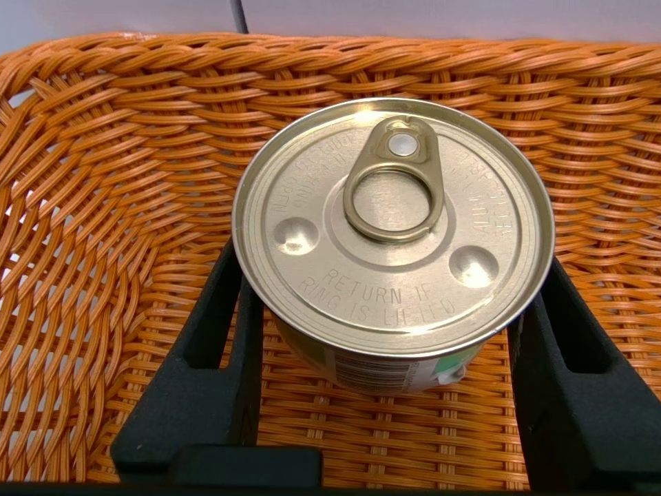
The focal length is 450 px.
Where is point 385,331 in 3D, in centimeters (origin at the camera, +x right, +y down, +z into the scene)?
(1.0, 1.6, 8.5)

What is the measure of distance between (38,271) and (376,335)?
0.417 feet

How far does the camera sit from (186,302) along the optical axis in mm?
192

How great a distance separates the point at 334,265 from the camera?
0.302 ft

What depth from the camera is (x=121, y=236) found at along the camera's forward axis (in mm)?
187

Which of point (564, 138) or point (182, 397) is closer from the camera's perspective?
point (182, 397)

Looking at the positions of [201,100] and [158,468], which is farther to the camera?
[201,100]

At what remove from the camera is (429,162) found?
0.099 meters

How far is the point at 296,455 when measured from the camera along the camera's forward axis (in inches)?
2.45

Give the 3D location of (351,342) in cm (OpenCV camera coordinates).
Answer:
(0.4, 1.8, 8.4)

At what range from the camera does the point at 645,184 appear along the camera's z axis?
0.158 m

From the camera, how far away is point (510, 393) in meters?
0.167

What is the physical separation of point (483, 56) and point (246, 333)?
11.0 cm

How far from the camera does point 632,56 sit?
137 millimetres

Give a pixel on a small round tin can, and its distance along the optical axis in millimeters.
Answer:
(390, 228), 94 millimeters

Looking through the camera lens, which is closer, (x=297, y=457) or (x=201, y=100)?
(x=297, y=457)

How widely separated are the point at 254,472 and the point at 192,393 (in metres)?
0.022

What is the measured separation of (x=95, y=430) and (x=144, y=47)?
0.447ft
